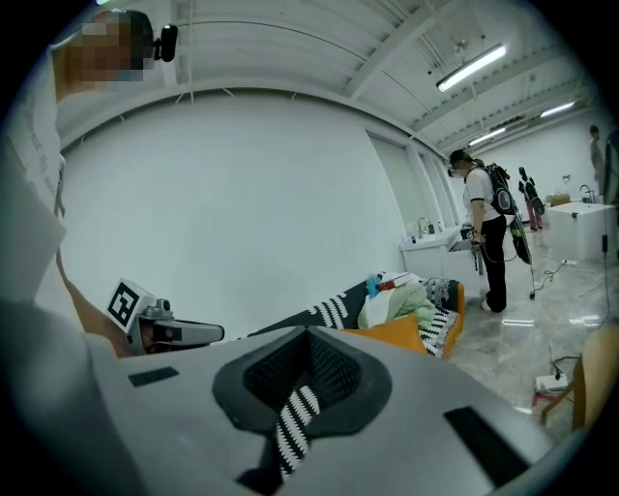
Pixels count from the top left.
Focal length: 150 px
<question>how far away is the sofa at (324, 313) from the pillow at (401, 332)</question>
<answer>492 mm</answer>
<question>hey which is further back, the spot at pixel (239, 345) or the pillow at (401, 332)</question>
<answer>the pillow at (401, 332)</answer>
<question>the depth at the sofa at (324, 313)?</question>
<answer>940 mm</answer>
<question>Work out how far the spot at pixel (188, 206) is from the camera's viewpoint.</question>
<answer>752 mm</answer>
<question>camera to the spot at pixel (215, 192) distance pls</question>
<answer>834 mm</answer>
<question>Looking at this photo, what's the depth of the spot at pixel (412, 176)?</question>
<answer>2410 mm</answer>
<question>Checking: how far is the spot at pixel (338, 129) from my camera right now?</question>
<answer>1426 mm</answer>
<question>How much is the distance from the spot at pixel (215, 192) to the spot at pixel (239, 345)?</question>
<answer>1062 mm</answer>
